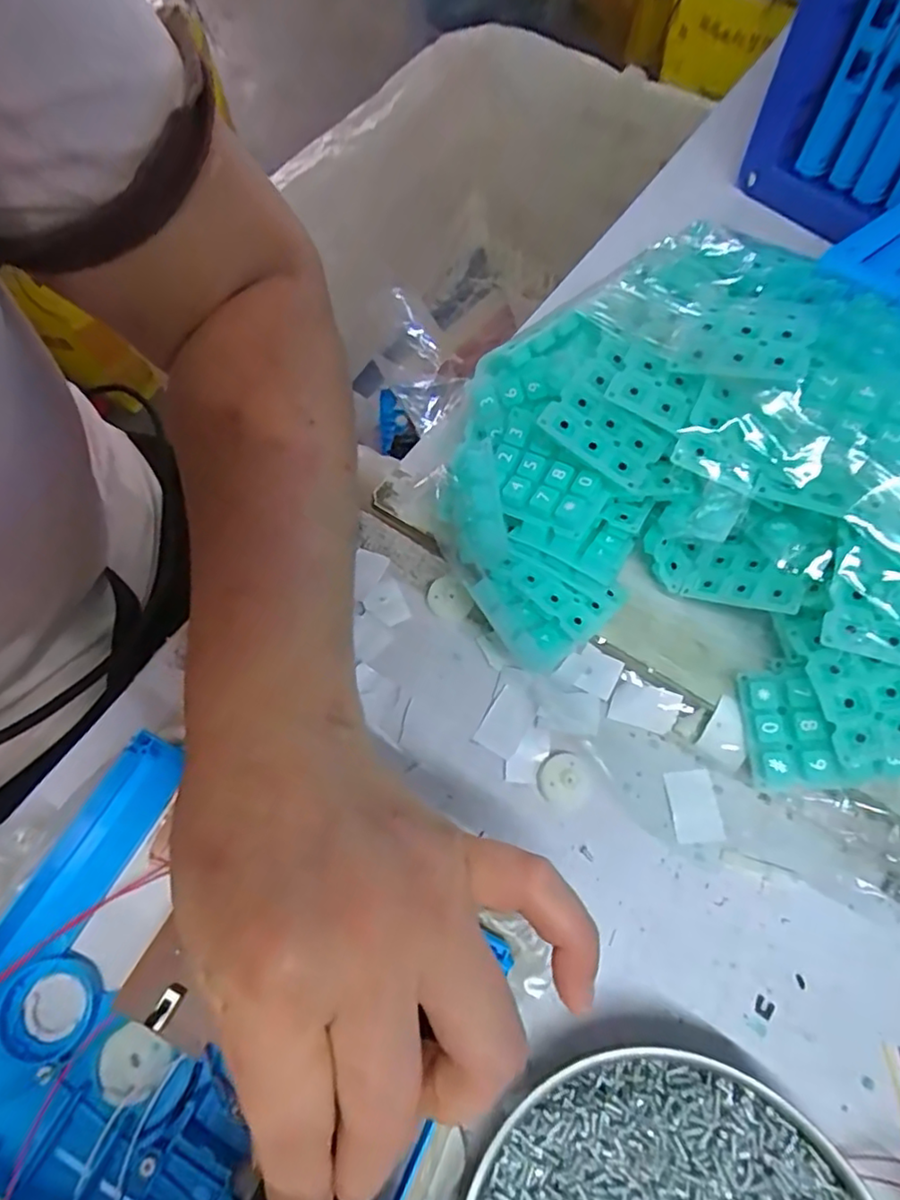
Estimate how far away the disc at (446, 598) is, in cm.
31.4
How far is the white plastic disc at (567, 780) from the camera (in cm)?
27.2
